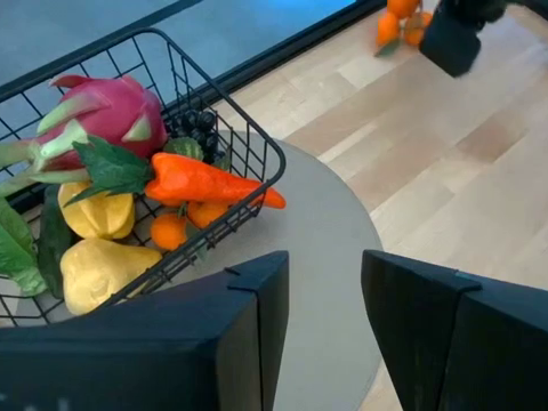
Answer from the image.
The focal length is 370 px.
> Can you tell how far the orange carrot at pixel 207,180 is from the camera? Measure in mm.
320 millimeters.
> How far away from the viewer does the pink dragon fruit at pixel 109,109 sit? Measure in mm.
318 millimeters.
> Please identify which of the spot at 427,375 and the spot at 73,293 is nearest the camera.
The spot at 427,375.
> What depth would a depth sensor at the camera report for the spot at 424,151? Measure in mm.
459 millimeters.
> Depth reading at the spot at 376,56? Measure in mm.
527 millimeters.
